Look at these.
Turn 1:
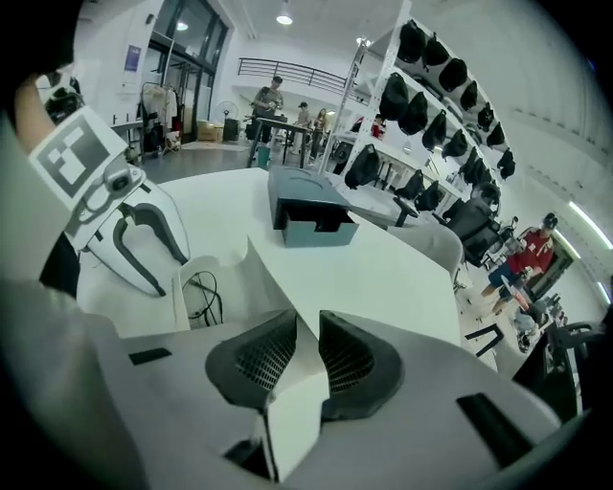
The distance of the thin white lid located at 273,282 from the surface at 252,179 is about 41 cm.
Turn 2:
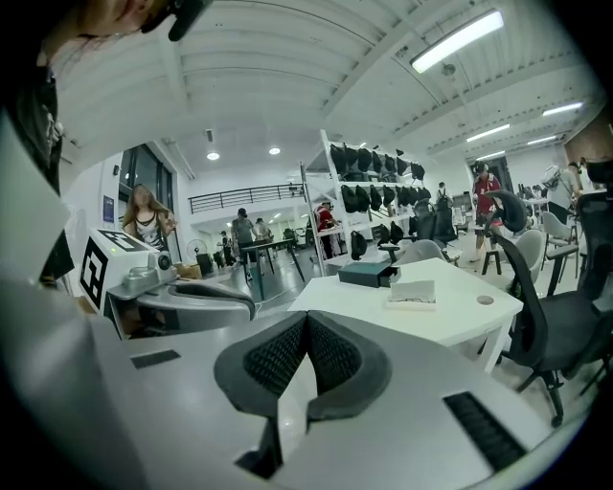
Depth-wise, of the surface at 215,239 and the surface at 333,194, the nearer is the surface at 333,194.
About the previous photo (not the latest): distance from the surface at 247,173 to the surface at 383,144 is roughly 74 cm
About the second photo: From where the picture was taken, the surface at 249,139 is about 451 cm away.
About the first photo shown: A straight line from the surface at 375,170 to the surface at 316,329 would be 81 cm long.
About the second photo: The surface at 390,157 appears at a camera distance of 156 cm.
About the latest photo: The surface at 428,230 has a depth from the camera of 123 cm.
